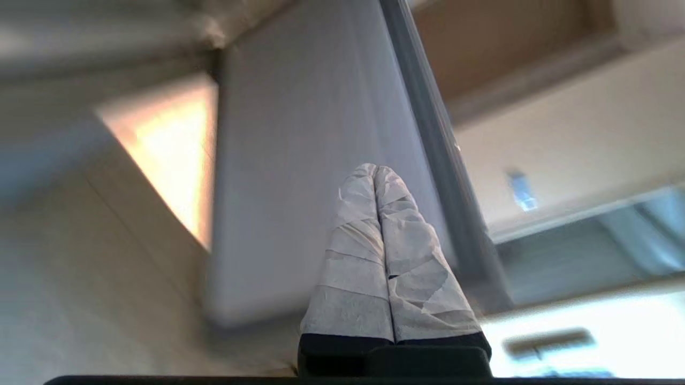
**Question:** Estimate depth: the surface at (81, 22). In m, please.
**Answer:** roughly 0.429 metres

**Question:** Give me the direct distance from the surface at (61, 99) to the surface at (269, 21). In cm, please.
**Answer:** roughly 35.2 centimetres

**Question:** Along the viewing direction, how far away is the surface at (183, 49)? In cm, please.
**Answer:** roughly 60.6 centimetres

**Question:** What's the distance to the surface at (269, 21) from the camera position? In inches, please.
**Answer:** roughly 24.5 inches

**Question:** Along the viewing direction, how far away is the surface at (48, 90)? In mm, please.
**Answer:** roughly 420 millimetres

